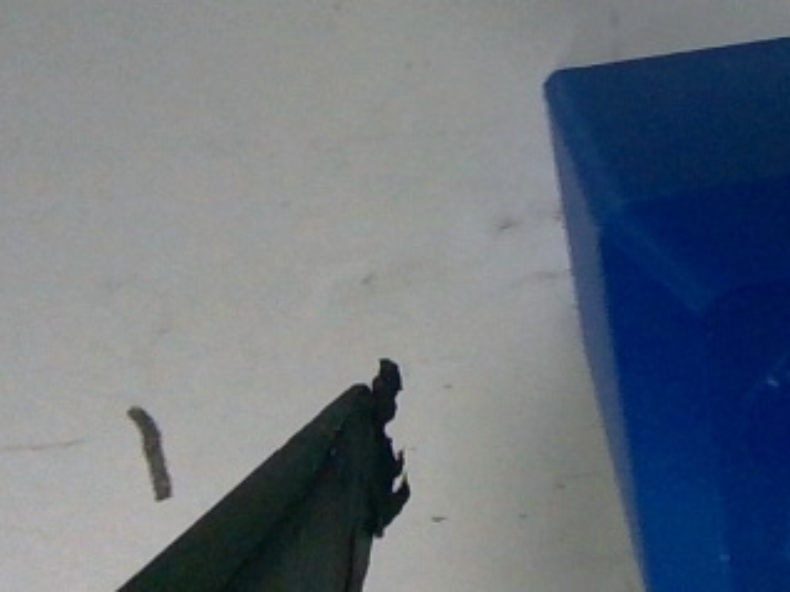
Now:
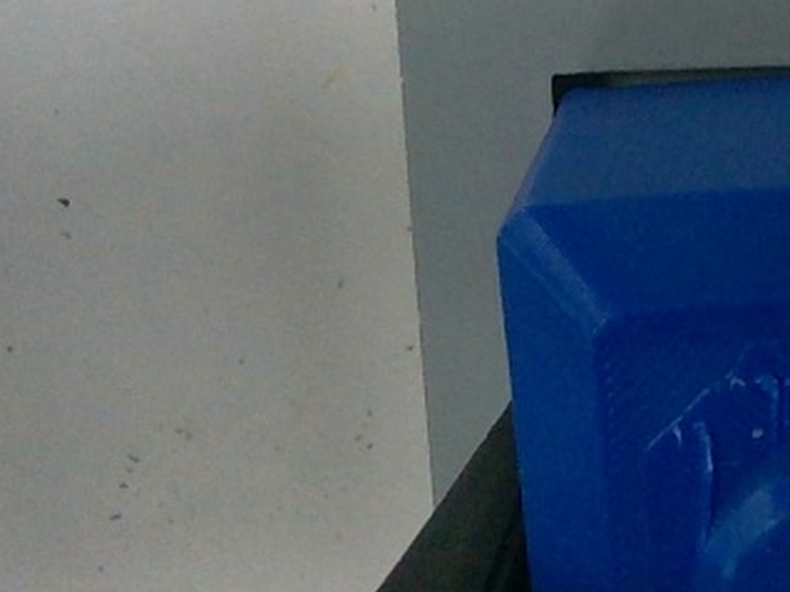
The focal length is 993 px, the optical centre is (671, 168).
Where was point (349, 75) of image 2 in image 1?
out of view
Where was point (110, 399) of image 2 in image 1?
out of view
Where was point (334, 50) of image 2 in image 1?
out of view
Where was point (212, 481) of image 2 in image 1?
out of view
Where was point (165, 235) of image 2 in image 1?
out of view
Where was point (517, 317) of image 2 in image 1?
on the gripper
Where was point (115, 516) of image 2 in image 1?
out of view
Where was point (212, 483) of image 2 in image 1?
out of view
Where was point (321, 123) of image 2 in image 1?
out of view
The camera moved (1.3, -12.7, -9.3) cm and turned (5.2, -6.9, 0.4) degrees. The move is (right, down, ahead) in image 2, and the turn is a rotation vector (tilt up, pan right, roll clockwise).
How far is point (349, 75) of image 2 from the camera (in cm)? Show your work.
Same point in image 1: out of view, so can't triangulate
Estimated depth ≈ 21.3 cm
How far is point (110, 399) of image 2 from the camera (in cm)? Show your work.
Same point in image 1: out of view, so can't triangulate
Estimated depth ≈ 21.9 cm
